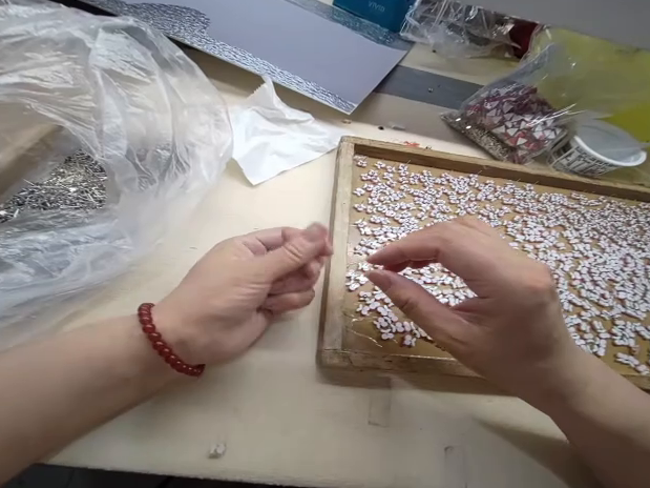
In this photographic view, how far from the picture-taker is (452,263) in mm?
157

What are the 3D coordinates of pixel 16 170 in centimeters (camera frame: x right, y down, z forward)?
(-22.7, -7.1, 23.2)

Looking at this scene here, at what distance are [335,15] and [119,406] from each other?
25.10 inches

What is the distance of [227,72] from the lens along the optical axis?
359 millimetres

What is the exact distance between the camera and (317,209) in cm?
30.9

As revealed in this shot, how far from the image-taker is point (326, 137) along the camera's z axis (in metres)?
0.345

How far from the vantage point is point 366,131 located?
1.219 ft

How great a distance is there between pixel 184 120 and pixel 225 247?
0.106m

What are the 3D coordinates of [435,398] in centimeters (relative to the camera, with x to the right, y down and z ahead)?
(7.8, 14.6, 24.2)

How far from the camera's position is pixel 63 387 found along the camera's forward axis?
0.471 ft

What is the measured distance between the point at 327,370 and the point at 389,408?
2.11 inches

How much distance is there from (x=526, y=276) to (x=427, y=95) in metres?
0.407

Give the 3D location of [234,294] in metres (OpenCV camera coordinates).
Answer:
(-0.048, 0.035, 0.170)

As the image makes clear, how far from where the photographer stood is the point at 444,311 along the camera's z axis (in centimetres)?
16.5

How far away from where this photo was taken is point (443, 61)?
0.491 metres

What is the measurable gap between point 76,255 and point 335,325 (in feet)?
0.574

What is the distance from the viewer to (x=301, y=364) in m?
0.232
